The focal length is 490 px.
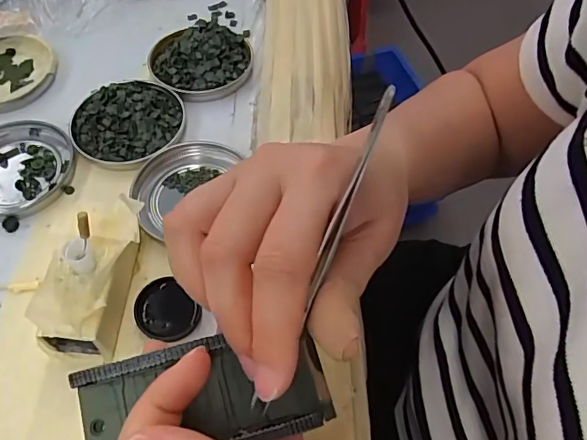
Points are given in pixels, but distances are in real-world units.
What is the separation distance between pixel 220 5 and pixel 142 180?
20.0 centimetres

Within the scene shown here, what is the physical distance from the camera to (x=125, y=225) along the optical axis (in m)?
0.25

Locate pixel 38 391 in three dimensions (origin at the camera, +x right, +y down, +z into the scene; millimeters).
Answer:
(-131, 88, 239)

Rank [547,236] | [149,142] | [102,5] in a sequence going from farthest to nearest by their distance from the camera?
[102,5] → [149,142] → [547,236]

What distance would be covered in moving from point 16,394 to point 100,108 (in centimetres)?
19.0

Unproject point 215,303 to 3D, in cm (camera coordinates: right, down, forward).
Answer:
(-2.8, 2.9, 17.1)

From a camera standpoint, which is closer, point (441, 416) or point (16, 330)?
point (16, 330)

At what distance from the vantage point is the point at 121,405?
183 millimetres

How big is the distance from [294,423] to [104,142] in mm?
226

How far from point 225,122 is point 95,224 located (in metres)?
0.13

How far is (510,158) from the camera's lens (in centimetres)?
39.3

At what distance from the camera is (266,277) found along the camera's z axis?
16.0 cm

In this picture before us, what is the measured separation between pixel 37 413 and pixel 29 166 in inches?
6.41

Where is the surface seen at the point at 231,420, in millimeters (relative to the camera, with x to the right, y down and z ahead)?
(-24, 76, 186)

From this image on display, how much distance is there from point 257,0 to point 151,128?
17.5 centimetres

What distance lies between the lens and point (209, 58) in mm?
367

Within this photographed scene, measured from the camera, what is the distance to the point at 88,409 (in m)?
0.18

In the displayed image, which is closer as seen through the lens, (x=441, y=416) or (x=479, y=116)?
(x=441, y=416)

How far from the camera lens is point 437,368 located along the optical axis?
0.34 m

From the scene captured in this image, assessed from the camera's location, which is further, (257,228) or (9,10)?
(9,10)

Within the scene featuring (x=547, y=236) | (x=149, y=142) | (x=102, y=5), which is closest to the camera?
(x=547, y=236)

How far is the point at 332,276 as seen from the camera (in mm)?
171

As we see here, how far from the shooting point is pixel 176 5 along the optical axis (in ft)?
1.39
